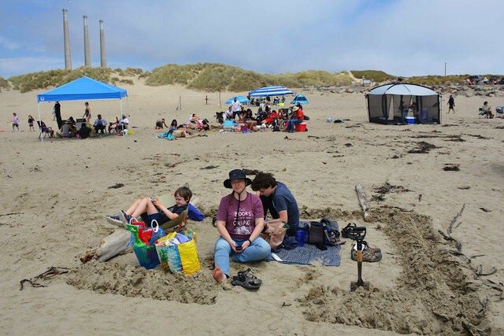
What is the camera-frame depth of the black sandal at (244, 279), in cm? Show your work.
Edge pixels: (230, 281), (262, 281)
Real size across the line of sight ~ 33.1 cm
Size in pixels = 262 - 230 = 32 px
Focal length ~ 370 px
Depth = focal length * real size / size in pixels = 370 * 33.1 / 32 = 382.7 cm
